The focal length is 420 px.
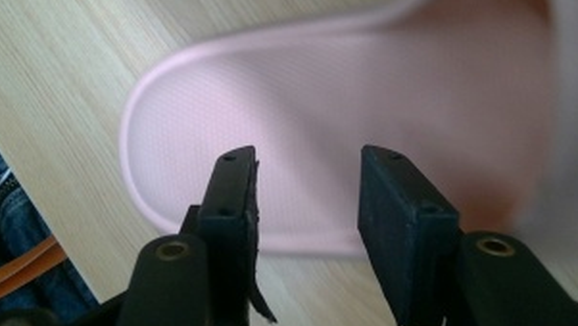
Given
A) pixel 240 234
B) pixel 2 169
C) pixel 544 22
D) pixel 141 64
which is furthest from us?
pixel 2 169

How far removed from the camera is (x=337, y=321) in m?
0.176

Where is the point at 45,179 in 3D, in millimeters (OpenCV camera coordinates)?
(-120, 8, 201)

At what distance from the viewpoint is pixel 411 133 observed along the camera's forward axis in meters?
0.136

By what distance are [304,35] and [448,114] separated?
2.18 inches

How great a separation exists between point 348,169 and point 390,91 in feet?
0.098

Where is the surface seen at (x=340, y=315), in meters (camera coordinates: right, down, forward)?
(0.021, 0.063, 0.176)

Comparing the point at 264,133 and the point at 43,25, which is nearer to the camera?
the point at 264,133

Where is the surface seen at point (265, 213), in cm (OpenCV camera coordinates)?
(-0.8, 1.8, 15.0)

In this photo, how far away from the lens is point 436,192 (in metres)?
0.080

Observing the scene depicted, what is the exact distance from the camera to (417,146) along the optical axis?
13.2 centimetres

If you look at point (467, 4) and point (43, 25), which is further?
point (43, 25)

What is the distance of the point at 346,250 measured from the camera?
145mm

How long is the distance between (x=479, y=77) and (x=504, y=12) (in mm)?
23

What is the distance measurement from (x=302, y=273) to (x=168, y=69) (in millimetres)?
100

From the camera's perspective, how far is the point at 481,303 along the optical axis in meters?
0.061

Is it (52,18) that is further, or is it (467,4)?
(52,18)

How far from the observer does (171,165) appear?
0.511 feet

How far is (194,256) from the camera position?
0.222ft

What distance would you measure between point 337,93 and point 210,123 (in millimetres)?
47

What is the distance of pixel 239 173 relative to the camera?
3.53 inches

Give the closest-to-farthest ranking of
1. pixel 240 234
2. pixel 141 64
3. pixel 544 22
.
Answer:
pixel 240 234, pixel 544 22, pixel 141 64

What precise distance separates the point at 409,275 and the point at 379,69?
0.272ft
